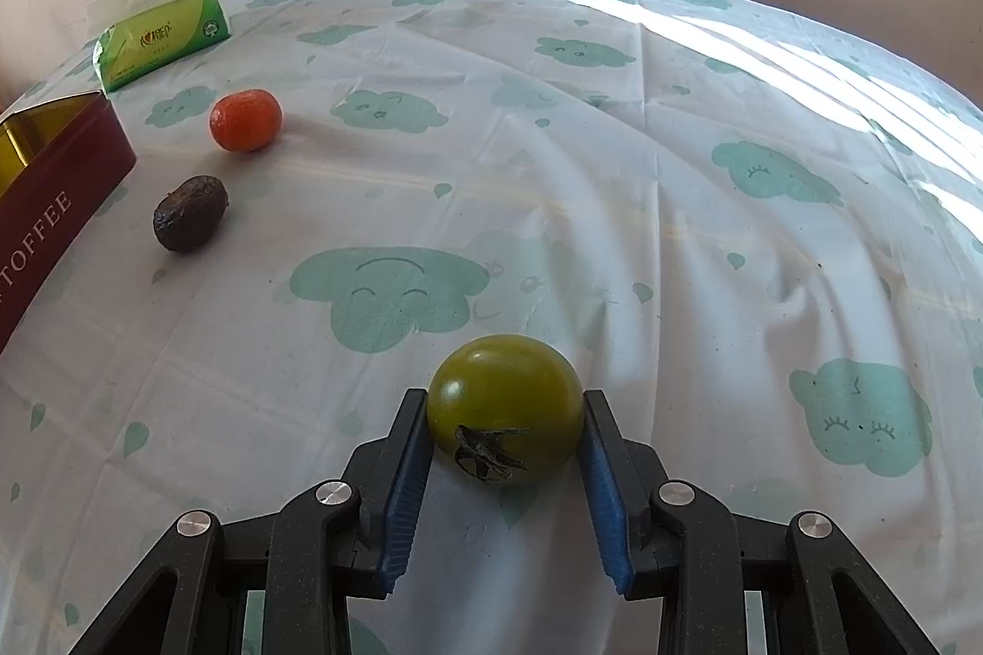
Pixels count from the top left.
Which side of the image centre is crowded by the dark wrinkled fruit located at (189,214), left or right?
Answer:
left
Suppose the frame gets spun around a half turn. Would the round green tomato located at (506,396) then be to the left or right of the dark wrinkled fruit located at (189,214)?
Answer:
left
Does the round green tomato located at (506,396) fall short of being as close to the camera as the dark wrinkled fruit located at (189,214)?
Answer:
no
